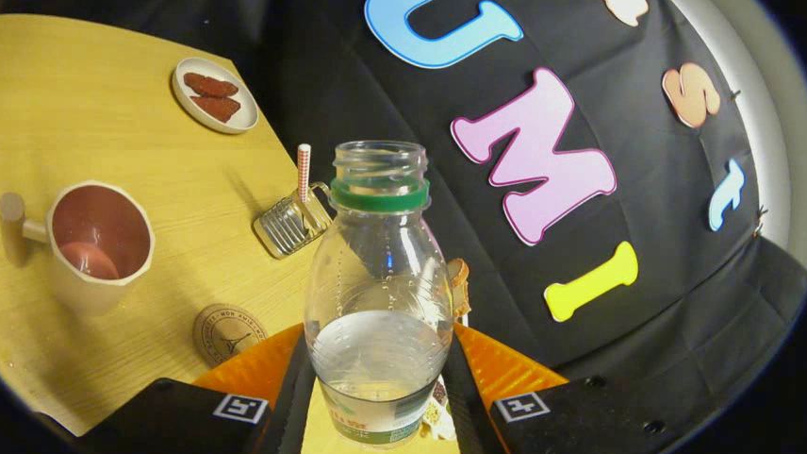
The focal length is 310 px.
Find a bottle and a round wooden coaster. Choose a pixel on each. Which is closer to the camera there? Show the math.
Bottle: pixel (379, 297), depth ≈ 9.3 cm
Round wooden coaster: pixel (228, 330), depth ≈ 27.2 cm
Depths: 9.3 < 27.2
Closer: bottle
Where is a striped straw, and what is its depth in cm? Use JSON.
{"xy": [304, 148], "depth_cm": 33.3}
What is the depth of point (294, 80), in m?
0.661
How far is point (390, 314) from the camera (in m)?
0.093
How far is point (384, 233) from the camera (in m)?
0.094
